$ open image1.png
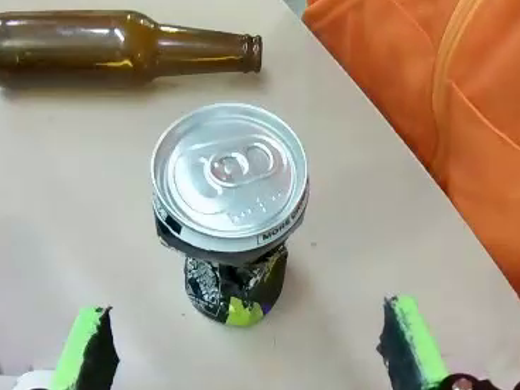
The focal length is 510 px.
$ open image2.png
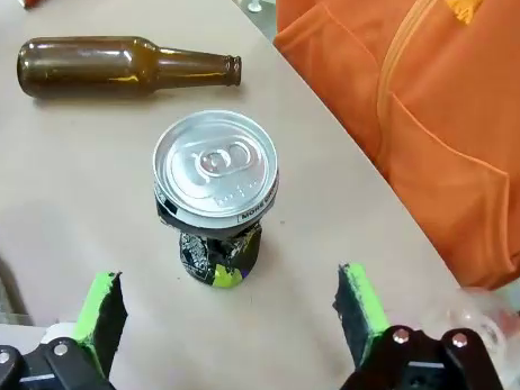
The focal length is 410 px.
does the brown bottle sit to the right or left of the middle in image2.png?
Left
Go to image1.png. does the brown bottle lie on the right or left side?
Left
